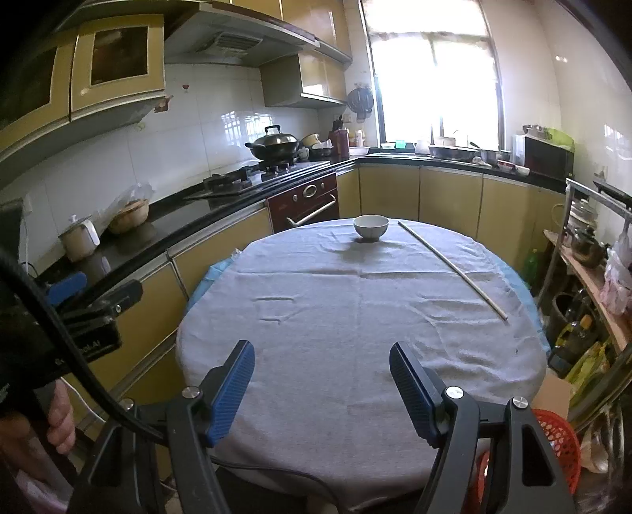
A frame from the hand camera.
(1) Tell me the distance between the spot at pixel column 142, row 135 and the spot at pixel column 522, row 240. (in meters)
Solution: The distance from the spot at pixel column 142, row 135 to the spot at pixel column 522, row 240 is 2.265 meters.
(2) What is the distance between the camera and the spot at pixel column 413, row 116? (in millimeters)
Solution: The depth of the spot at pixel column 413, row 116 is 1656 millimeters.
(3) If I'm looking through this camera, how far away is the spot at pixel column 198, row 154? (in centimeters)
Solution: The spot at pixel column 198, row 154 lies at roughly 107.8 centimeters from the camera.
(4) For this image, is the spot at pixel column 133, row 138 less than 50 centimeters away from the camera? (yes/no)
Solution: No
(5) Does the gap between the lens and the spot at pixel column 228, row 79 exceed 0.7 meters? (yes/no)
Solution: Yes
